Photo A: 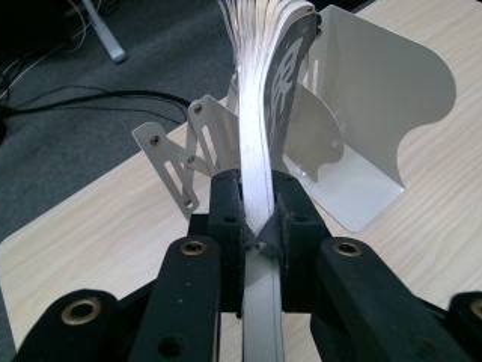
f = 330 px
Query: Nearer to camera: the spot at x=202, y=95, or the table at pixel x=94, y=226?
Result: table at pixel x=94, y=226
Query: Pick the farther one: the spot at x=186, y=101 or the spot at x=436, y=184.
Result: spot at x=186, y=101
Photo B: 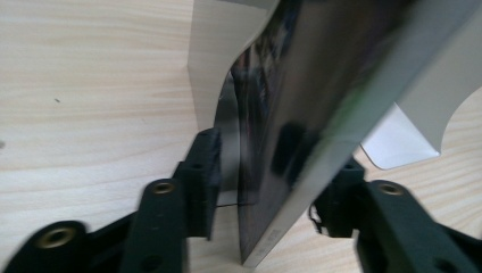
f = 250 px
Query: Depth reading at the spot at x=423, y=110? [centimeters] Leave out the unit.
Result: 24.2
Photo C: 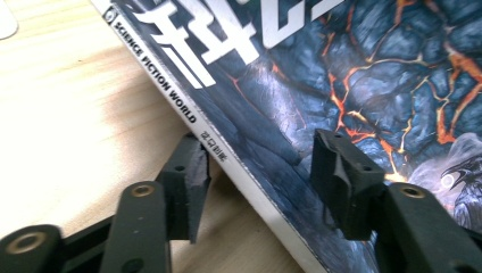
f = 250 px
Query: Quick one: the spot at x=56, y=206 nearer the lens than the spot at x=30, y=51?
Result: Yep.
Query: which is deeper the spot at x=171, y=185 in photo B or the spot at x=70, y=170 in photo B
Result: spot at x=70, y=170 in photo B
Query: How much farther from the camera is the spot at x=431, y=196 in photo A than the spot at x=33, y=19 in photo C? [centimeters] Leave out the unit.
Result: 24.6
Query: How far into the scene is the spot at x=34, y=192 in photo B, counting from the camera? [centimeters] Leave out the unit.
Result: 13.1
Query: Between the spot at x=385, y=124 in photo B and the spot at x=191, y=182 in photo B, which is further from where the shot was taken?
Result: spot at x=385, y=124 in photo B
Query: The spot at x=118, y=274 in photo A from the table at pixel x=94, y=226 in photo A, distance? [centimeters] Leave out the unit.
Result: 7.9
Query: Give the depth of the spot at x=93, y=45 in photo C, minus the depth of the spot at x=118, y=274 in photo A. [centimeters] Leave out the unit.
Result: -23.8
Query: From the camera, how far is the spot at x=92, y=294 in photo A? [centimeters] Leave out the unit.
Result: 6.1
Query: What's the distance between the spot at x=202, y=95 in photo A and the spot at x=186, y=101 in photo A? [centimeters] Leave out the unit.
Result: 7.7
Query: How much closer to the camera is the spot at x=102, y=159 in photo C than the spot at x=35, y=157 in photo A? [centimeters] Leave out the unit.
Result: 126.0
